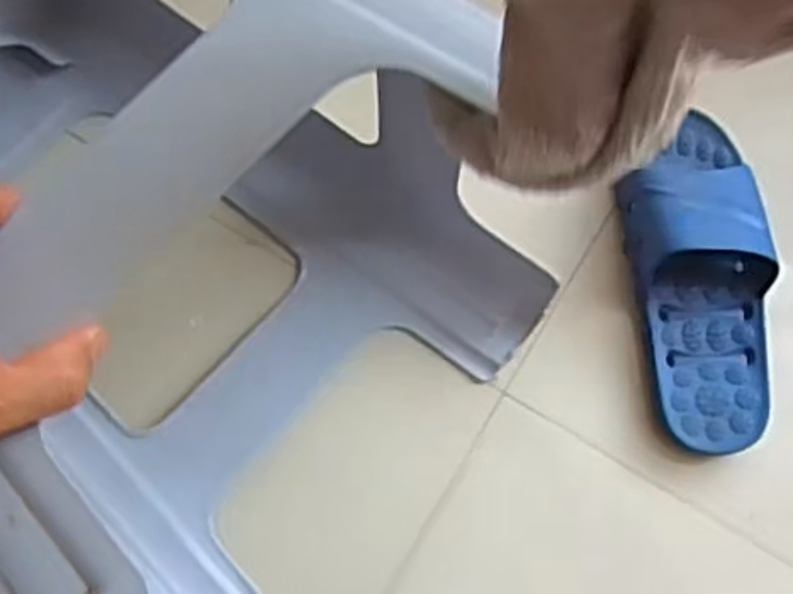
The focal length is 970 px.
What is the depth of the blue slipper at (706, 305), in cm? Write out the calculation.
Opposite edges: (682, 120), (743, 452)
True size across the view ≈ 25.0 cm
Size in the image = √((743 − 682)² + (452 − 120)²) = 338 px
Depth = focal length × true size / size in the image = 970 × 25.0 / 338 = 71.7 cm
